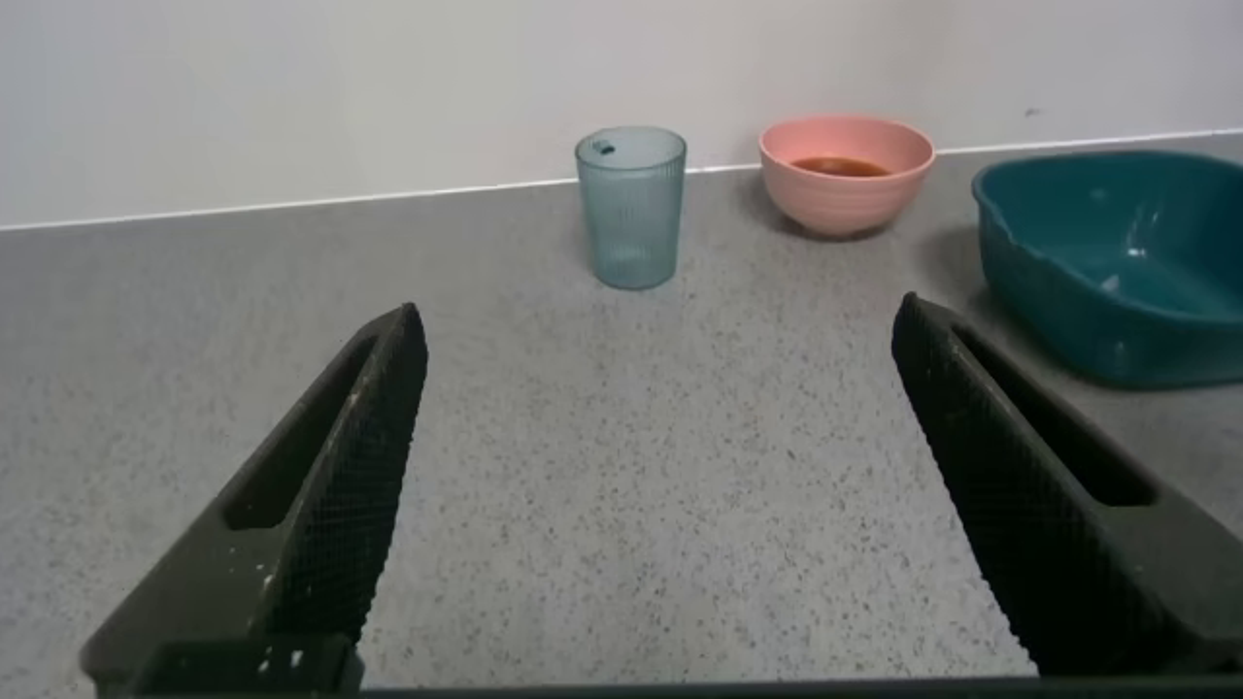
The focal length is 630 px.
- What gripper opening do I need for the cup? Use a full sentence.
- For the cup, the width is 0.07 m.
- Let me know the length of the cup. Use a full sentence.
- A ruler laid along the cup would read about 0.13 m.
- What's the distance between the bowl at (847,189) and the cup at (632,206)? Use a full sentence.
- In the real scene, the bowl and the cup are separated by 0.18 m, point to point.
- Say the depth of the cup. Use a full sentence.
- Seen from the camera, the cup lies at a depth of 0.46 m.
